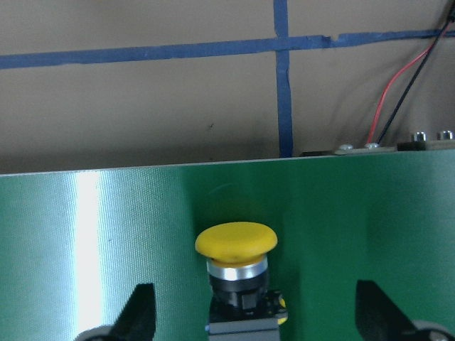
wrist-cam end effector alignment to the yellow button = 0.2 in to the left, 0.9 in up.
